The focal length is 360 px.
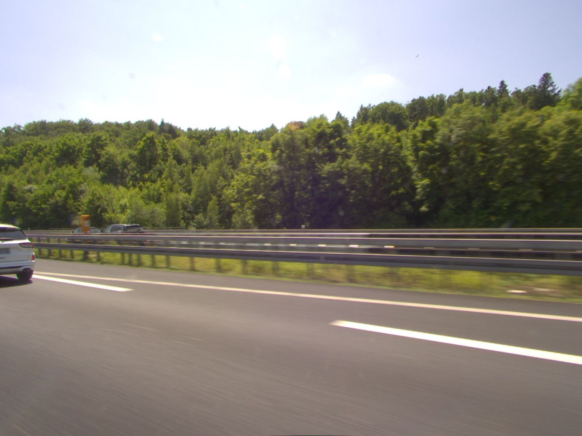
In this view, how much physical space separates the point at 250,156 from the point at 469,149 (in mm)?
24888

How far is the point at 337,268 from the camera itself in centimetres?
1194

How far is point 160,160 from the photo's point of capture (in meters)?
79.5

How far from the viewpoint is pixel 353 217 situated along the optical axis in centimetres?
4038

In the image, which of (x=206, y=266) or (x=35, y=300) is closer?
(x=35, y=300)

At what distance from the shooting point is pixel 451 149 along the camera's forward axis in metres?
42.0

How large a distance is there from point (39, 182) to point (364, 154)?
67092 mm

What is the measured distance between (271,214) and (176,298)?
40.3 meters

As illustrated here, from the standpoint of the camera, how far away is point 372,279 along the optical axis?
10096 mm

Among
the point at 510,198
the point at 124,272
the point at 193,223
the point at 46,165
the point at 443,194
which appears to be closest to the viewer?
the point at 124,272

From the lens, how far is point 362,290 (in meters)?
8.57

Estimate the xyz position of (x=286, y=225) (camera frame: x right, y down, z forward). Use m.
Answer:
(-0.58, 0.93, 48.73)

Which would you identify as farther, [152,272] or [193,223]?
[193,223]

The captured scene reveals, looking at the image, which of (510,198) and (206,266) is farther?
(510,198)

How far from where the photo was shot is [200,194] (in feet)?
249

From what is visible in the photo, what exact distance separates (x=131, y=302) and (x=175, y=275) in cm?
432

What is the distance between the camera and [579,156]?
94.8 ft

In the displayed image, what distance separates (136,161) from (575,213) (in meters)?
80.1

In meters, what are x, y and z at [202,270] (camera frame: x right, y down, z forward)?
(-3.30, 1.87, 13.48)

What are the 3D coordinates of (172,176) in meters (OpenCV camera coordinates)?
(-25.09, -8.43, 77.95)

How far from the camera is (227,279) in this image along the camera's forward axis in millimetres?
10746

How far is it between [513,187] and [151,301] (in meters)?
33.7

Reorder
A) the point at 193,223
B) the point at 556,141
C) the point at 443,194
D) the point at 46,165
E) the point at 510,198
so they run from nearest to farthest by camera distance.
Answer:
1. the point at 556,141
2. the point at 510,198
3. the point at 443,194
4. the point at 193,223
5. the point at 46,165
